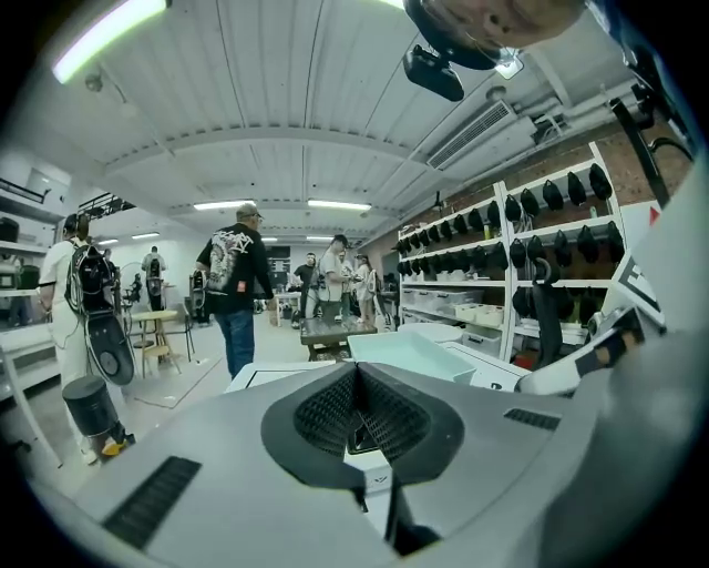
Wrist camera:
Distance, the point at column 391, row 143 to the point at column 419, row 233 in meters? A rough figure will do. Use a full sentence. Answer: The point at column 391, row 143 and the point at column 419, row 233 sit about 1.5 metres from each other.
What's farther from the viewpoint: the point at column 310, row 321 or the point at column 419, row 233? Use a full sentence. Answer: Of the point at column 310, row 321 and the point at column 419, row 233, the more remote from the camera is the point at column 419, row 233.
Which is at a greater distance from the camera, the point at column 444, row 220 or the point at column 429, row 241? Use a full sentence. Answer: Depth comparison of the point at column 444, row 220 and the point at column 429, row 241: the farther is the point at column 429, row 241.
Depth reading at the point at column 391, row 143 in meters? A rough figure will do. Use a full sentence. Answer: The distance between the lens and the point at column 391, row 143 is 2.0 metres.
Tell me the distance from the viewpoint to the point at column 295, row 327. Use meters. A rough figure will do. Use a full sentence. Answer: The point at column 295, row 327 lies at roughly 3.8 metres from the camera.
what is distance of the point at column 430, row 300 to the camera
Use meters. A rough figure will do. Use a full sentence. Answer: The z-distance from the camera to the point at column 430, row 300 is 2.4 metres.
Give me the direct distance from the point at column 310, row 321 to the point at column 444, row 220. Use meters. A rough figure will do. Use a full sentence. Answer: As the crow flies, the point at column 310, row 321 to the point at column 444, row 220 is 2.2 metres.
